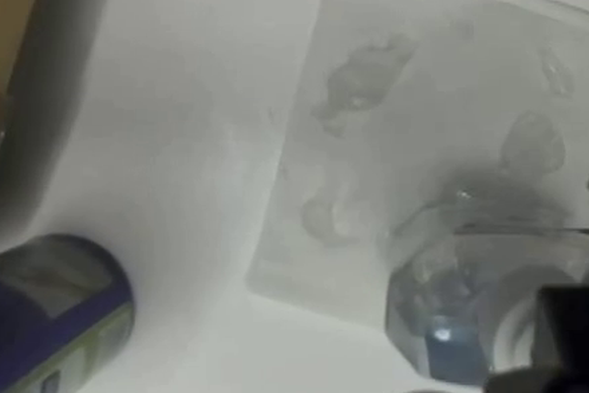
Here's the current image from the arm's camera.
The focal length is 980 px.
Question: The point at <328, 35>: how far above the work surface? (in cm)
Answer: 0.0

